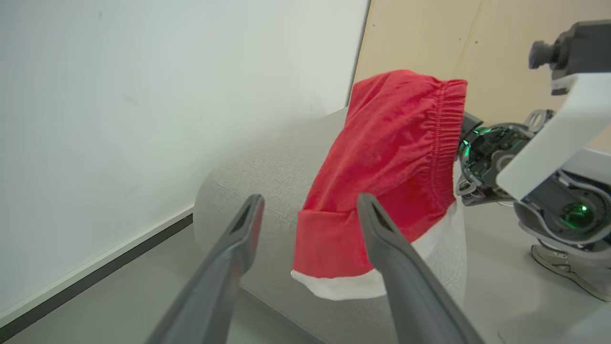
Of the seat at (267,172) and the clothing at (392,157), the more remote from the camera is the seat.
Looking through the camera, the spot at pixel (122,275) is about 24 inches away.
When the beige panel at (429,38) and the spot at pixel (429,180) are compared by distance to the camera, the closer is the spot at pixel (429,180).
The spot at pixel (359,314) is at a depth of 15 inches.
The range offset of the spot at pixel (487,223) beyond the spot at pixel (266,91) is 8 inches.
From where the picture was taken, the spot at pixel (309,127) is about 29 inches away.
The seat at (267,172) and the spot at pixel (309,127) sit about 12 inches from each other.
The spot at pixel (483,81) appears at a camera distance of 47 inches.
